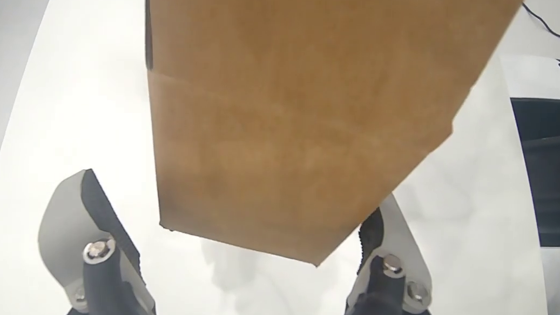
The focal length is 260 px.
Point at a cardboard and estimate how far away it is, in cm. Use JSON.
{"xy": [316, 55], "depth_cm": 5.1}
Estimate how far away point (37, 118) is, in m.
0.30
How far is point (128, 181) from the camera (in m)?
0.27
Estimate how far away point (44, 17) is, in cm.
34.3
